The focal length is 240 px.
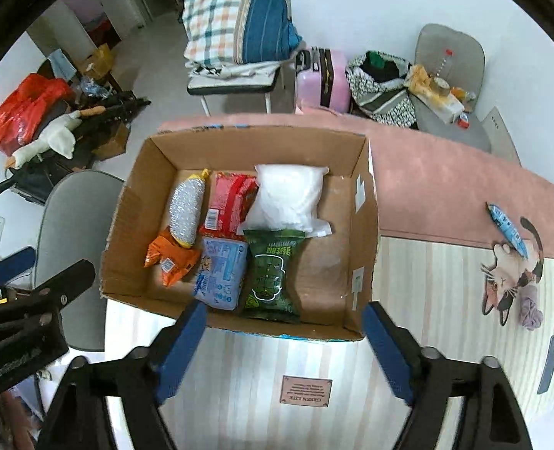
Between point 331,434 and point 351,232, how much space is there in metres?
0.331

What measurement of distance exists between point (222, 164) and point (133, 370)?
37.1 centimetres

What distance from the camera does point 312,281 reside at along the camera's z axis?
13.29 inches

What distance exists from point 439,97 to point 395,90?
20.7 cm

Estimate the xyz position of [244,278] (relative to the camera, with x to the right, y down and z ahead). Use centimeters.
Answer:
(-4.8, 7.8, 34.0)

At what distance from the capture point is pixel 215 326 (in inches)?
8.92

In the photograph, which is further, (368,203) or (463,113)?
(463,113)

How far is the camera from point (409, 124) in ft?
2.774

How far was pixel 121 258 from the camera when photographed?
296 mm

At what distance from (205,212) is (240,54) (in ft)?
2.834

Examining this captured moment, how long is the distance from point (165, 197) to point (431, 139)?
55.4 centimetres

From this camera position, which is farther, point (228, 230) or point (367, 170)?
point (228, 230)

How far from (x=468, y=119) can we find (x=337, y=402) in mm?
1248

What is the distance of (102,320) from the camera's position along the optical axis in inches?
14.92

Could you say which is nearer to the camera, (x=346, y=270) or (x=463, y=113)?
(x=346, y=270)

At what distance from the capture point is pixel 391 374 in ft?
0.238

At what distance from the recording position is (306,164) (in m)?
0.371

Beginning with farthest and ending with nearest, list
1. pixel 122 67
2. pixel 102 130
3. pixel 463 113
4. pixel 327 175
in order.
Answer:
1. pixel 122 67
2. pixel 102 130
3. pixel 463 113
4. pixel 327 175

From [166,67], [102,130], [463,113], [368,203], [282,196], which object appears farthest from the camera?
[166,67]

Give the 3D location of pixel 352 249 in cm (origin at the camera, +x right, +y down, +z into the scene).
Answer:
(11.0, 3.5, 33.3)

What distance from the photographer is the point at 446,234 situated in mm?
345

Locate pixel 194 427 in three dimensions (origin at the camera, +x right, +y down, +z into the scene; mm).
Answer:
(-146, 340, 275)

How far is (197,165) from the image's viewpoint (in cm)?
40.6
